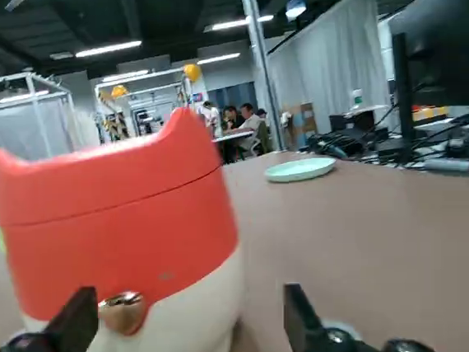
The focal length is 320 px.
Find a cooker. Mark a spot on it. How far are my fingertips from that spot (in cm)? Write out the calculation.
Where the fingertips would meet: pixel (193, 286), depth ≈ 15.6 cm
Cooker: pixel (123, 248), depth ≈ 18.5 cm
Ahead = object depth - fingertip depth = 18.5 - 15.6 = 2.9 cm
Right of the fingertips ≈ -4.2 cm
Down from the fingertips ≈ -1.2 cm
Total distance = √(ahead² + right² + down²) = √(2.9² + (-4.2)² + (-1.2)²) = 5.2 cm
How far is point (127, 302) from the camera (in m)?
0.184
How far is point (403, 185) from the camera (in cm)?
56.6
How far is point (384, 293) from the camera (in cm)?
28.2
